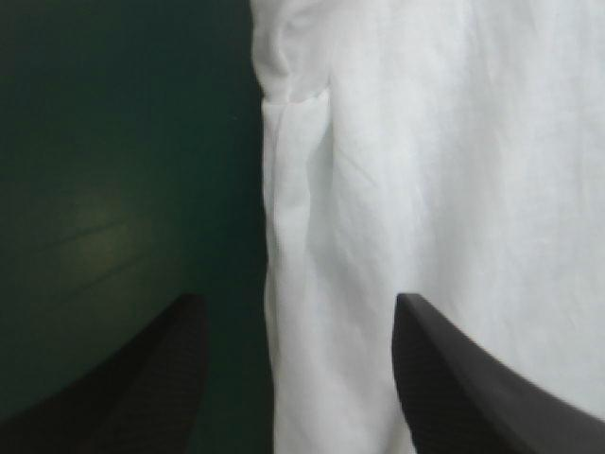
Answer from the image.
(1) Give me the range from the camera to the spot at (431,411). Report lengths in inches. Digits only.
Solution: 3.6
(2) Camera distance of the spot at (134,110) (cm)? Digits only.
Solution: 16.1
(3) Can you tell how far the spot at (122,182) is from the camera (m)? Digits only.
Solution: 0.167
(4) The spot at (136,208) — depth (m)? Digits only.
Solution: 0.169
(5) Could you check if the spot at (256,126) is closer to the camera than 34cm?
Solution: Yes
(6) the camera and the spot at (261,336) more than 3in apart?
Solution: Yes
